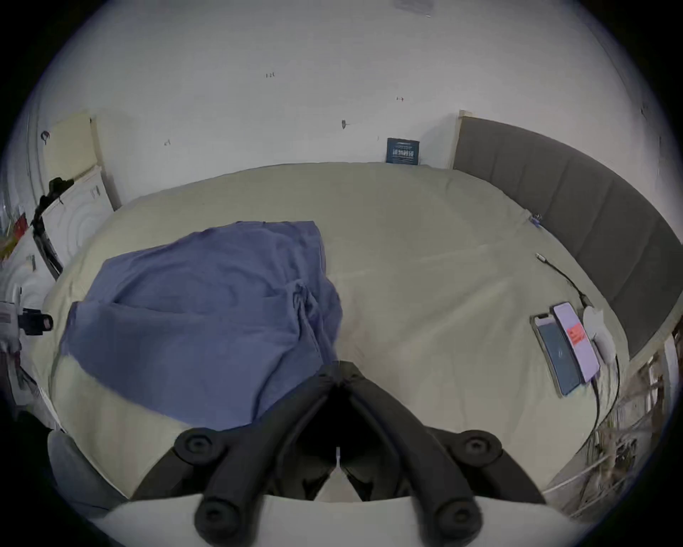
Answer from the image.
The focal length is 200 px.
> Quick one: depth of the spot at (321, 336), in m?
The depth is 0.203 meters.
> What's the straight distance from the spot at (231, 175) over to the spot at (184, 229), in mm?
roughly 540 millimeters
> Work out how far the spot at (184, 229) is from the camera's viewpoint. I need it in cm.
39.9 centimeters from the camera.
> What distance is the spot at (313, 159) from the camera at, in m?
That's 0.896 meters.
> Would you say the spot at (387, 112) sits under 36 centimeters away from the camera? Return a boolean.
false
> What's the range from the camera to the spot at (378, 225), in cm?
The depth is 38.3 centimeters.
